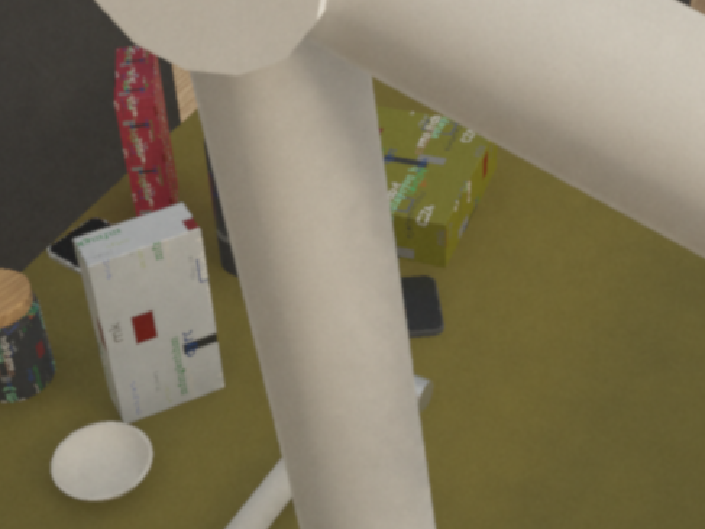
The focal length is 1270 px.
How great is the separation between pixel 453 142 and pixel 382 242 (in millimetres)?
790

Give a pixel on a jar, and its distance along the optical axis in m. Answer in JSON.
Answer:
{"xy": [5, 335], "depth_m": 1.032}

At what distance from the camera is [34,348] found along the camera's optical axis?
1061mm

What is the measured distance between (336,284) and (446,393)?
24.07 inches

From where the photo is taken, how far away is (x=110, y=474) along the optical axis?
101.5 centimetres

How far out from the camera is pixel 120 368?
1.023 metres

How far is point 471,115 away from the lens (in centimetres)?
39.2

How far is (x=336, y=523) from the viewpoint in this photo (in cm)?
56.5

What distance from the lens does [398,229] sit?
1.190 metres

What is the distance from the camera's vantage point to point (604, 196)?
1.295ft

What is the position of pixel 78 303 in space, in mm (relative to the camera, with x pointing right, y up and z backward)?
(-258, -37, -1184)

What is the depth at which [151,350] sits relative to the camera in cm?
102.7

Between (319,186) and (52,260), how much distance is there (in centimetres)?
83.5

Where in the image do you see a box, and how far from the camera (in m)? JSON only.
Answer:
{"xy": [151, 310], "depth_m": 1.003}

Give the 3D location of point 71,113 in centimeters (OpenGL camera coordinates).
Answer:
(-37.9, 20.4, -169.3)

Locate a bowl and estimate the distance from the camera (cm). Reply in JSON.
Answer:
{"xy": [102, 461], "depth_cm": 102.6}
